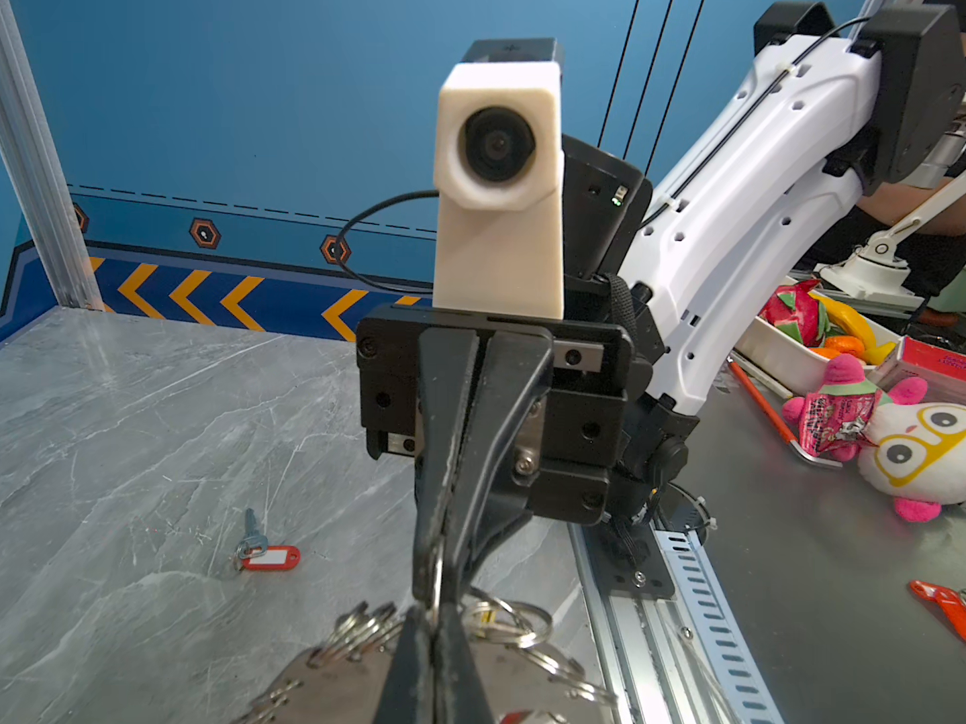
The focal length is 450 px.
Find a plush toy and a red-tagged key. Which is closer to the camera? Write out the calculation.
Plush toy: pixel (934, 451), depth: about 50.6 cm
Red-tagged key: pixel (281, 557), depth: about 39.5 cm
Depths: 39.5 < 50.6
Answer: red-tagged key
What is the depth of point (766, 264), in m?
0.338
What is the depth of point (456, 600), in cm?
10.0
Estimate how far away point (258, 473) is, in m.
0.468
